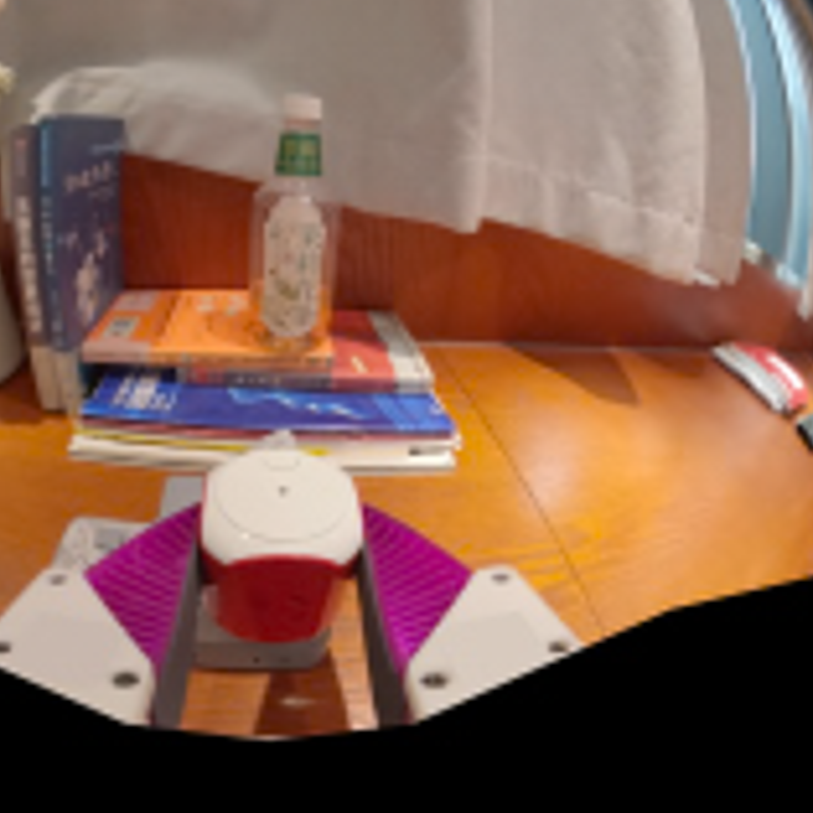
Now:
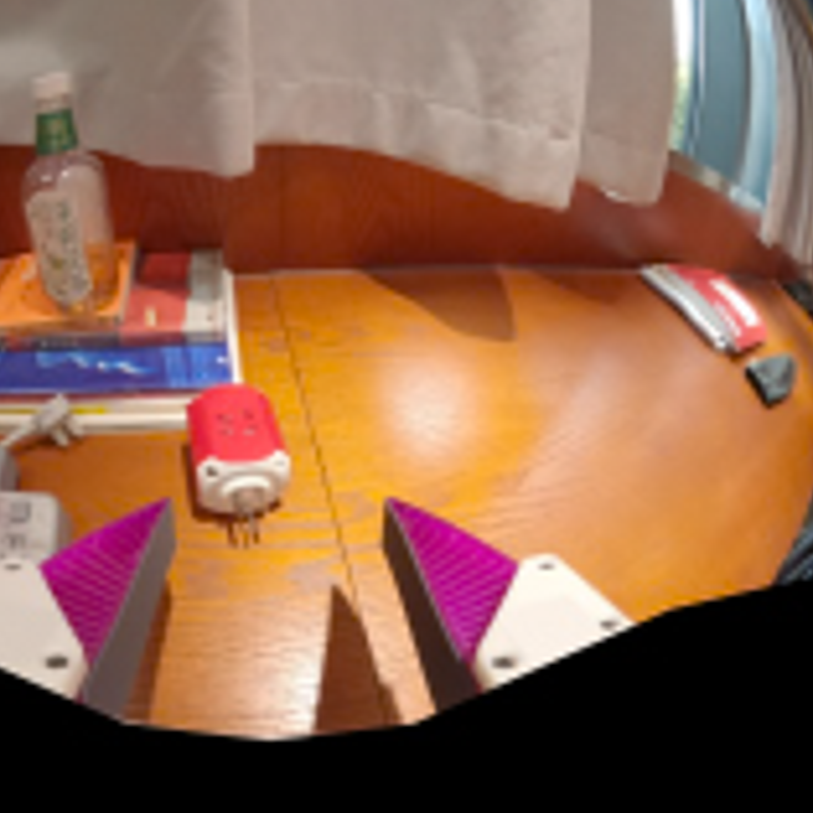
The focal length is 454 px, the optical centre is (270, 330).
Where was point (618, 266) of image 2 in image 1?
[696, 347]
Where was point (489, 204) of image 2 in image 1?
[609, 288]
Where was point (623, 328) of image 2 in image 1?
[709, 397]
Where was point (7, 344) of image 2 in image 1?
[191, 374]
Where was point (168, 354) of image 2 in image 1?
[380, 402]
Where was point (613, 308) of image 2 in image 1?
[698, 382]
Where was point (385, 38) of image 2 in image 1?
[553, 130]
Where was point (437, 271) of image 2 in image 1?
[567, 349]
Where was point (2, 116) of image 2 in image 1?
[195, 136]
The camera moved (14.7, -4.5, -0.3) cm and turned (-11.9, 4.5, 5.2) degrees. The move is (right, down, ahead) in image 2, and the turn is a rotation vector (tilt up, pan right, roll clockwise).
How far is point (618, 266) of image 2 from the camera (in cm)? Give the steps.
In image 1: (696, 347)
Lens distortion: too large to triangulate
Depth ≈ 59.6 cm
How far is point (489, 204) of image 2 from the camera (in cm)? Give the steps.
In image 1: (609, 288)
Lens distortion: too large to triangulate
Depth ≈ 51.0 cm
